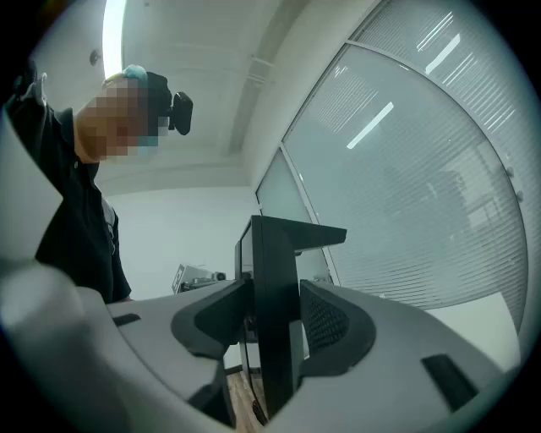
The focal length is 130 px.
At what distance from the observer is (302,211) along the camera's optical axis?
1098mm

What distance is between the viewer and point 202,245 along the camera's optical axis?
1.46 m

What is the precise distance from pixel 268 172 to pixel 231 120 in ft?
4.04

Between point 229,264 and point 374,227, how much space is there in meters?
1.50

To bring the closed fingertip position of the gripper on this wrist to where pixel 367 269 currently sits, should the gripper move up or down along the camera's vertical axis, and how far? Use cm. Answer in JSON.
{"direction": "down", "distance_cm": 27.5}

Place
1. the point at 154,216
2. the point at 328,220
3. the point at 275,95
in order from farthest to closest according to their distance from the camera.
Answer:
the point at 154,216
the point at 275,95
the point at 328,220

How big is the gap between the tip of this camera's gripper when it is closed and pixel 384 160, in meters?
0.79

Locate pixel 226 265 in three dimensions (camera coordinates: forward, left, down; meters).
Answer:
(1.464, 0.546, 0.614)

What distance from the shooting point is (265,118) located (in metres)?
1.49

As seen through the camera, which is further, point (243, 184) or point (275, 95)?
point (243, 184)

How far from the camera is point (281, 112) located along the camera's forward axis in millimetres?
1171

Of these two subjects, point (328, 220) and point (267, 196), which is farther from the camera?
point (267, 196)

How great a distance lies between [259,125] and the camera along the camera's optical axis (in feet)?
5.42

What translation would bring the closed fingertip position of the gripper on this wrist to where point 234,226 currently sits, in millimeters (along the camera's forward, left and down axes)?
(1605, 499, 98)

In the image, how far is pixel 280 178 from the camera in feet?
4.49

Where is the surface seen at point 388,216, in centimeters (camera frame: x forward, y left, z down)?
(52.2, -60.3, 0.4)

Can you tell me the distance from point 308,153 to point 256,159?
1.06m

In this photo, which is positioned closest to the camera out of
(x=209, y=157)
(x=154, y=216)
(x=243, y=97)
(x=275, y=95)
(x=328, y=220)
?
(x=328, y=220)

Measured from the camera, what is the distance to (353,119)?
59.1 cm

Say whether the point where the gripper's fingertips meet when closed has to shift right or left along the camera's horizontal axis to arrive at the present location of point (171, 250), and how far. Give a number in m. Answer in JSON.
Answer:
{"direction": "left", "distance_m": 1.222}

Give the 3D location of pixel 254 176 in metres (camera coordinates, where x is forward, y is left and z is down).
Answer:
(1.942, 0.259, -0.610)

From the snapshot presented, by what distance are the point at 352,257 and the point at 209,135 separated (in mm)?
2779

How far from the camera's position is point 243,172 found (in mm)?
2327

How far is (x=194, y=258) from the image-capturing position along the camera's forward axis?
4.489 ft

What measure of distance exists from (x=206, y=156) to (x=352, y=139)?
2458mm

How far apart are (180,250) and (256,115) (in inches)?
88.04

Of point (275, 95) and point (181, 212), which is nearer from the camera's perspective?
point (275, 95)
